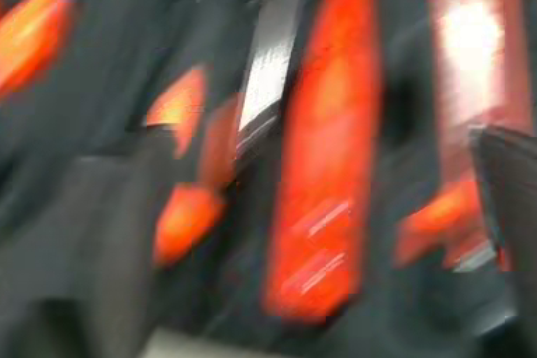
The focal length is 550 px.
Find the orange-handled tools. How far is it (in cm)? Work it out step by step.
Location: (323, 141)
Endpoints: (284, 140), (374, 151)
Span in the image = √((374 - 284)² + (151 - 140)²) = 91 px
Actual span ≈ 2.5 cm
Depth = focal length × actual span / span in the image = 550 × 2.5 / 91 = 15.1 cm
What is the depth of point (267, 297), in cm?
13.5
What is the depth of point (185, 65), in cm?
16.2
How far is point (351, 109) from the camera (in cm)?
15.7
